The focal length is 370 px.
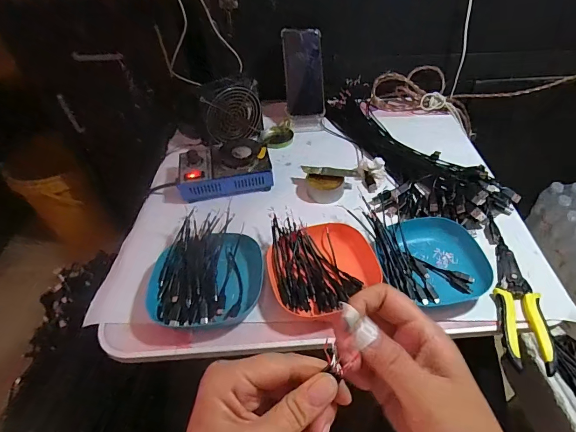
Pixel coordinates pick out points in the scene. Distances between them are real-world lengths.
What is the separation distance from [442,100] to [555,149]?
472 millimetres

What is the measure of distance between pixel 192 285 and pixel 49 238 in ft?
3.442

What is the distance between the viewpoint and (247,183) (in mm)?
613

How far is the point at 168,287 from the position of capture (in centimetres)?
48.1

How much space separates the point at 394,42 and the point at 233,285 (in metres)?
0.622

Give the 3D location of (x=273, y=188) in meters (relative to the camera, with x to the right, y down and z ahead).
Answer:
(-0.024, -0.047, 0.633)

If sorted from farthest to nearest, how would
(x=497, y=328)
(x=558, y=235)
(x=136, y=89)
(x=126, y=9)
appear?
(x=558, y=235)
(x=136, y=89)
(x=126, y=9)
(x=497, y=328)

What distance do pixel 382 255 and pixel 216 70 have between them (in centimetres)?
53.9

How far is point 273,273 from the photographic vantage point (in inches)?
18.84

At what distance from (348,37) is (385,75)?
0.372ft

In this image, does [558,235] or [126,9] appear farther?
[558,235]

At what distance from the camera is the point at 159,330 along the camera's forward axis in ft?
1.483

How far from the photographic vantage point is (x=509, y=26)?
28.56 inches

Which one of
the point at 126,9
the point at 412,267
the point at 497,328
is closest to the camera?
the point at 497,328

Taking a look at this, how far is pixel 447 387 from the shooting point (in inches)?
8.41

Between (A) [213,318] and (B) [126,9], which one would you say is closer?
(A) [213,318]

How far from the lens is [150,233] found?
58.6cm

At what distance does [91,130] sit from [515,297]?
943 millimetres

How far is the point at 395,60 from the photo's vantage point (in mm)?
790

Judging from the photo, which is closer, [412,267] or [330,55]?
[412,267]

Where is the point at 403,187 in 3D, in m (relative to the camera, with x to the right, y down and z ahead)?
(0.190, -0.046, 0.585)

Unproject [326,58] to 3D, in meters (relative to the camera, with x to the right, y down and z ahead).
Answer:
(0.085, -0.338, 0.782)

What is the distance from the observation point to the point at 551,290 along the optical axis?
1.463 ft
